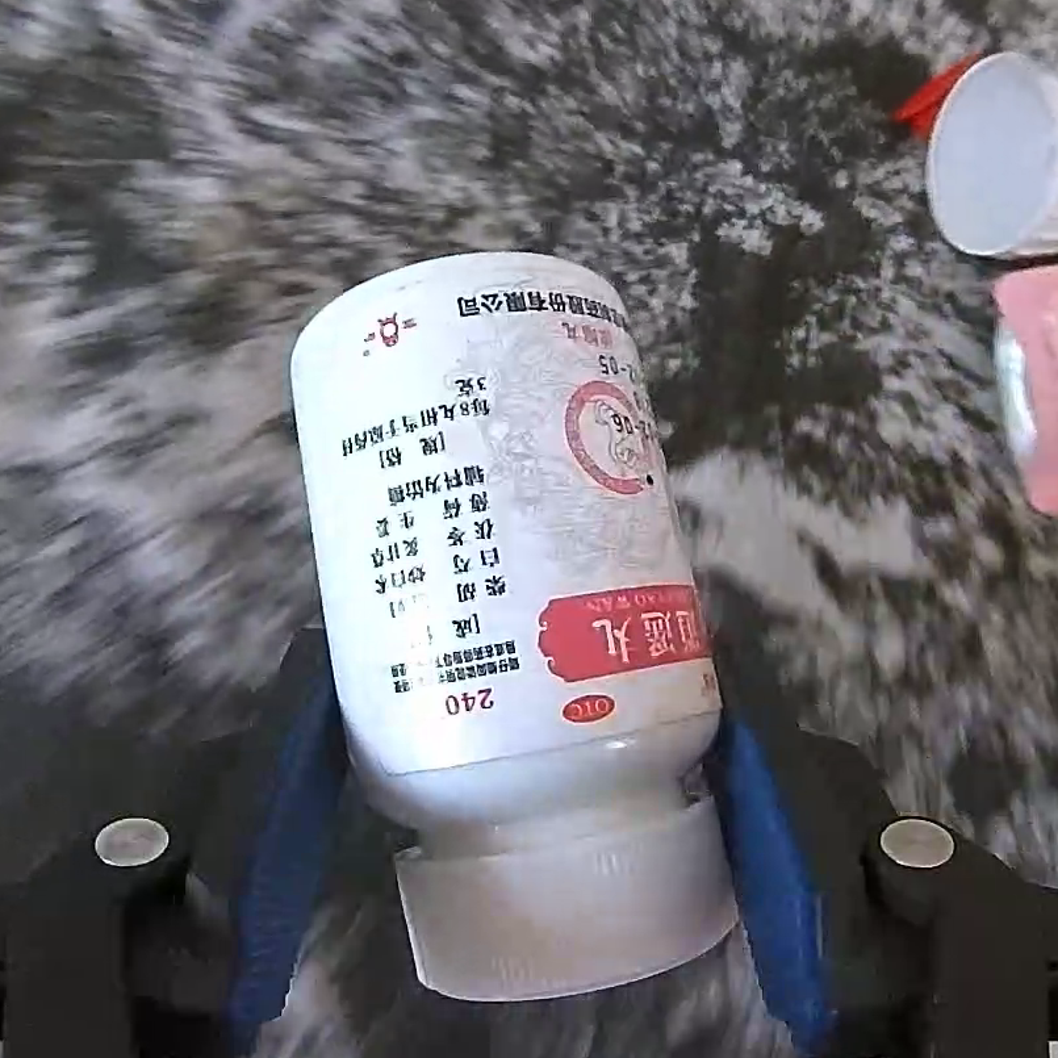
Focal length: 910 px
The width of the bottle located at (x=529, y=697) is 0.044 metres.
